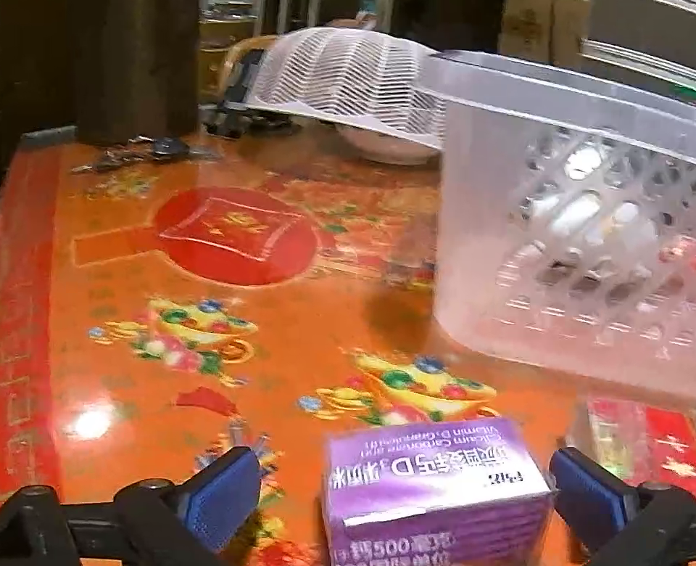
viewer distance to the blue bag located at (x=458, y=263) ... No blue bag visible.
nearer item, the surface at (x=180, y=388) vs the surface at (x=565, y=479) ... The surface at (x=565, y=479).
